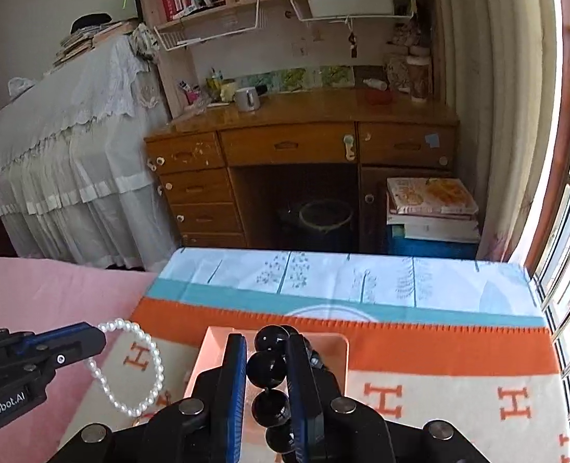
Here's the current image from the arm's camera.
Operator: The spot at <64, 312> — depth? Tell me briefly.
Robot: It's roughly 0.709 m from the lens.
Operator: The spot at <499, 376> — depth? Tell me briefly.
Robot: It's roughly 0.315 m from the lens.
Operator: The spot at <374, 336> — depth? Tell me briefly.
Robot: It's roughly 0.408 m from the lens.
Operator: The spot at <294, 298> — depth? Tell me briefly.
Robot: It's roughly 0.490 m from the lens.
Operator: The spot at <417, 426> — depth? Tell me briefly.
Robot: It's roughly 0.293 m from the lens.
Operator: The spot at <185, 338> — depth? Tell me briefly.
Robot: It's roughly 0.448 m from the lens.
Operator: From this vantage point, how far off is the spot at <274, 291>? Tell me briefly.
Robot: Estimated at 0.507 m.
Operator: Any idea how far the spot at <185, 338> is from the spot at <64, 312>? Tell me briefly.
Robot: Somewhere around 0.529 m.
